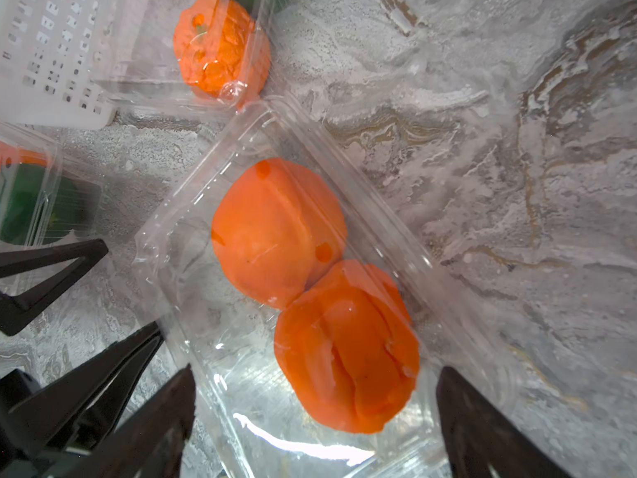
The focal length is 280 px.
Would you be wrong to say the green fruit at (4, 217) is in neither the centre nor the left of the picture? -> yes
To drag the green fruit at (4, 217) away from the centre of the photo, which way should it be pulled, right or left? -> left
